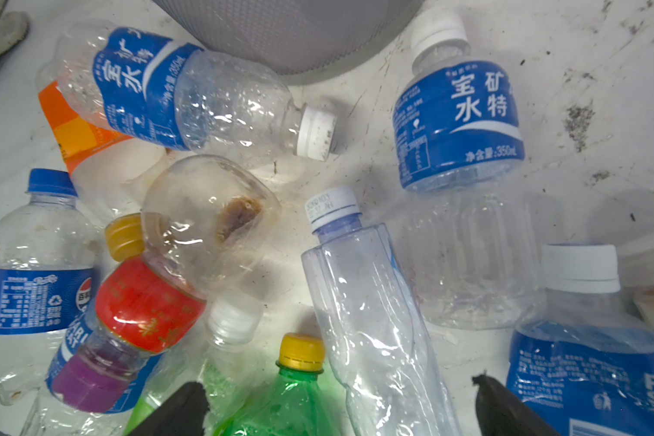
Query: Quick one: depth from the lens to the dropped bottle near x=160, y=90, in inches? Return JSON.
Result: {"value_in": 6.4}
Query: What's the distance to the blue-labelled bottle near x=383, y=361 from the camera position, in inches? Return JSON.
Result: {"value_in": 6.1}
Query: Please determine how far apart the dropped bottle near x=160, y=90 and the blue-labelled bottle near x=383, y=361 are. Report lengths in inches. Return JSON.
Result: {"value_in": 7.3}
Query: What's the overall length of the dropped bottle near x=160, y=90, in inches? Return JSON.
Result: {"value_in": 6.3}
